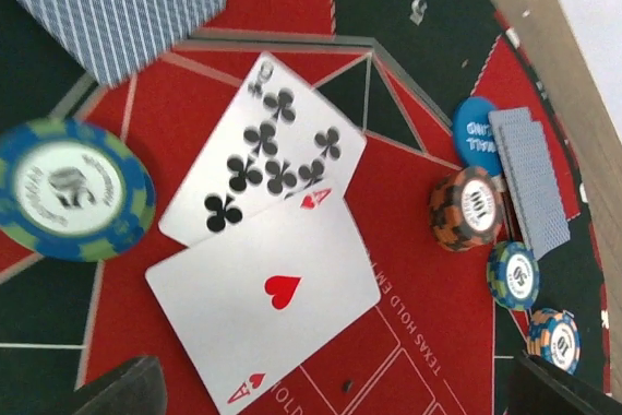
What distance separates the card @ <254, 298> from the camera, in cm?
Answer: It's 16.0 cm away.
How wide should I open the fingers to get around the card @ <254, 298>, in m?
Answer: 0.059 m or so.
